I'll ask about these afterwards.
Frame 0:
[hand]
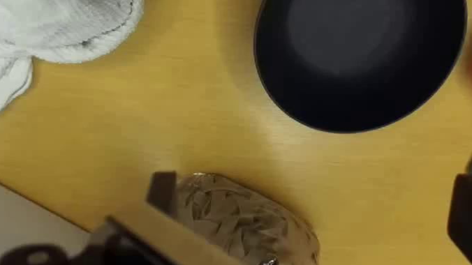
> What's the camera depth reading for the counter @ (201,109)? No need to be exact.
503 mm
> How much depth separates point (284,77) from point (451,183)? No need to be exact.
116 mm
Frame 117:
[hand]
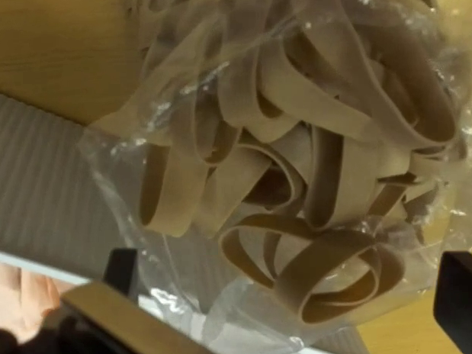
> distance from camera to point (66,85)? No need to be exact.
350 mm
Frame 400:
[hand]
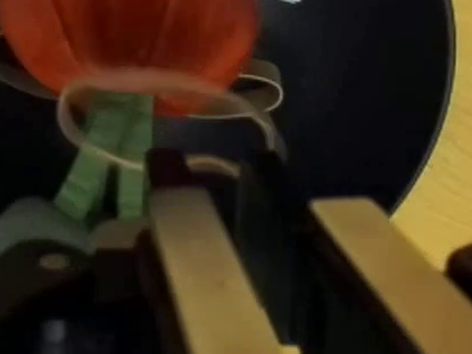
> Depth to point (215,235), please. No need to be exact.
126 mm
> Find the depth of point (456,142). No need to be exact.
347 mm
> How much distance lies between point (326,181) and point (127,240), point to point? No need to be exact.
156 mm
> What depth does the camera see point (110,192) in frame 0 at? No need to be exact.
541 mm
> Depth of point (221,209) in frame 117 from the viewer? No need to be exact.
181 mm
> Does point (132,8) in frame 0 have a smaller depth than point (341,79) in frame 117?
No
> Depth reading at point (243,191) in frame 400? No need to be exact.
175 mm
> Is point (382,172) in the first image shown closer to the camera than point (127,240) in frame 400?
No
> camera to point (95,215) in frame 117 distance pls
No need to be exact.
277 mm
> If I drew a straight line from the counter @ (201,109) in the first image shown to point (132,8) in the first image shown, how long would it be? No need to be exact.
131 mm
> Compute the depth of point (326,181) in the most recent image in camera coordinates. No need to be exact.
290 mm
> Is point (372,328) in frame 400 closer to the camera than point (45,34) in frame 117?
Yes
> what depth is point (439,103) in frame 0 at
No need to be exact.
521 mm
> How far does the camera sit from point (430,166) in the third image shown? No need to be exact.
351 mm
